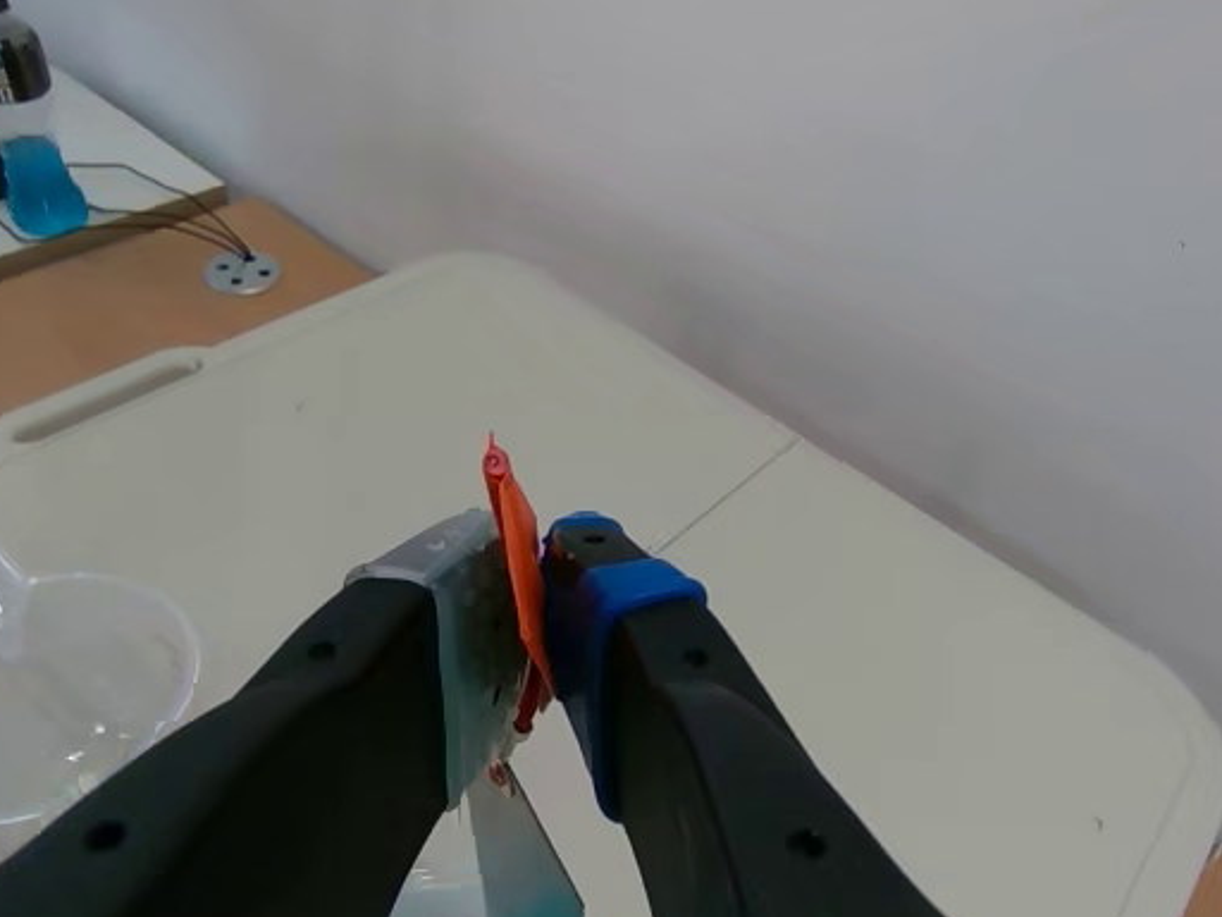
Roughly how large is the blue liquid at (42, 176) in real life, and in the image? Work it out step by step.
Real size ≈ 9.1 cm
Edges: (38, 137), (50, 234)
Size in the image = √((50 − 38)² + (234 − 137)²) = 98 px
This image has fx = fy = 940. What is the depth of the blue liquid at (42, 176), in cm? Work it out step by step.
Distance from the camera = focal length × real size / size in the image = 940 × 9.1 / 98 = 87.3 cm
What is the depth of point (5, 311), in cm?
85.6
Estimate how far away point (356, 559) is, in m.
0.444
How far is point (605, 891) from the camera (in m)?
0.356
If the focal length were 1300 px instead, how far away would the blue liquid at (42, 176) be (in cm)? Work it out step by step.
Distance from the camera = focal length × real size / size in the image = 1300 × 9.1 / 98 = 120.7 cm
